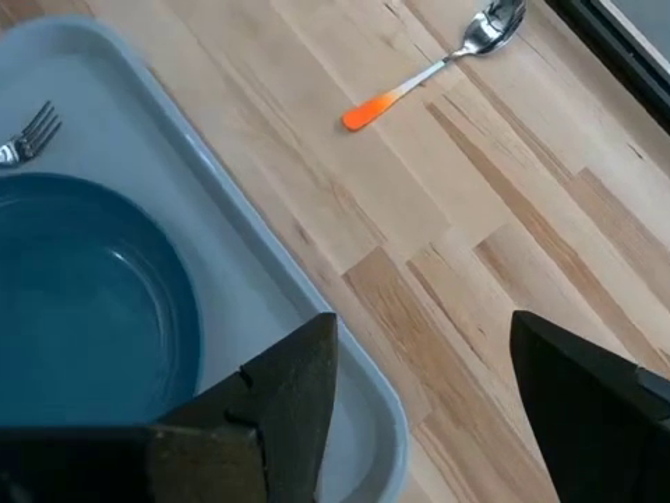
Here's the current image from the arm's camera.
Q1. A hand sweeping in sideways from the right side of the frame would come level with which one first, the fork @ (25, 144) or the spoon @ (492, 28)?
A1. the spoon

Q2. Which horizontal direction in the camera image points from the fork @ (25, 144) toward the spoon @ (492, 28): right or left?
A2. right

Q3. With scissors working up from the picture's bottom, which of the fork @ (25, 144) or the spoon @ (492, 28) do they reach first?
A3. the fork

